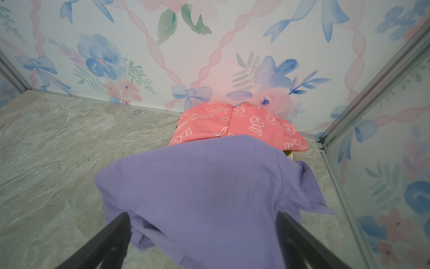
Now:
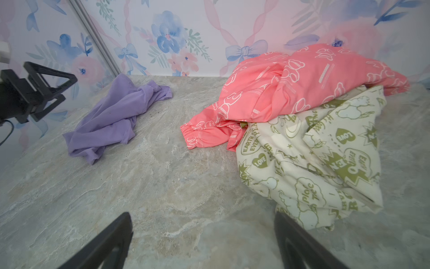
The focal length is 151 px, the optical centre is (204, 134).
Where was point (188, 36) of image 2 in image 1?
[129, 67]
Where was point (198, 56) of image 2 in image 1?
[140, 88]
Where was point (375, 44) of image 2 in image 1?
[288, 107]
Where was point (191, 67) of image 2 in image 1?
[133, 96]
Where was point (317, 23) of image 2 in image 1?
[251, 84]
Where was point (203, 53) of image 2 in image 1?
[146, 86]
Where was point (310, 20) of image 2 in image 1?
[246, 80]
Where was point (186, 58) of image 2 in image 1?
[126, 86]
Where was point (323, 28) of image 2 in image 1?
[256, 89]
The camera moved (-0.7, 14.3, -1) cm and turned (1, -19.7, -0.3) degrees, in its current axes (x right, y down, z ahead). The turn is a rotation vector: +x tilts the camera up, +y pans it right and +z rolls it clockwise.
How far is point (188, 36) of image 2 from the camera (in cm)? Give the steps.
Same point in image 1: (129, 67)
Lens distortion: small, but non-square pixels can throw off triangulation
Depth ≈ 56.3 cm
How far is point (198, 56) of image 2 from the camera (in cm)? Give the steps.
Same point in image 1: (140, 88)
Lens distortion: small, but non-square pixels can throw off triangulation
Depth ≈ 60.1 cm
